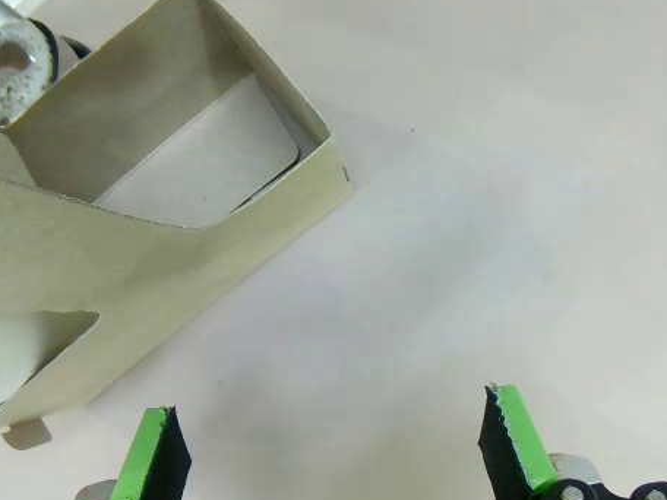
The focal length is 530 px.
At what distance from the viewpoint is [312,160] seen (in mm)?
183

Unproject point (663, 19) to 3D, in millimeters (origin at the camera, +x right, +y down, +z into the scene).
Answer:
(185, -131, 238)

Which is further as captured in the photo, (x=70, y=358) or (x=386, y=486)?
(x=386, y=486)

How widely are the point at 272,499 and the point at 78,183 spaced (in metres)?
0.18

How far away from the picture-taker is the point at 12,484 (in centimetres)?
24.9

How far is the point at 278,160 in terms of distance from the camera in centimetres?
25.2

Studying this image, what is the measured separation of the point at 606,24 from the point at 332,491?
277 mm

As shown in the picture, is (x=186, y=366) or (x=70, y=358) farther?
(x=186, y=366)

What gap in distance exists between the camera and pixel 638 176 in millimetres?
230

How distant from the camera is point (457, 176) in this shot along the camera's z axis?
0.24 meters

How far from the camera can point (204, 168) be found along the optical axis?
10.10 inches

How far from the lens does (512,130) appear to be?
0.790 ft

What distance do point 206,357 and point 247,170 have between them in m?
0.09

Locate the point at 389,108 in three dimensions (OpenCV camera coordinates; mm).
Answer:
(27, -68, 249)

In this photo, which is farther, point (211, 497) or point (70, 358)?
point (211, 497)

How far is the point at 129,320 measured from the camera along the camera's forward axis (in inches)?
7.67

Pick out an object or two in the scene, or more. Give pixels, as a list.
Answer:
- carrier (3, 225)

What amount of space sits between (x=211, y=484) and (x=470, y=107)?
0.729 feet
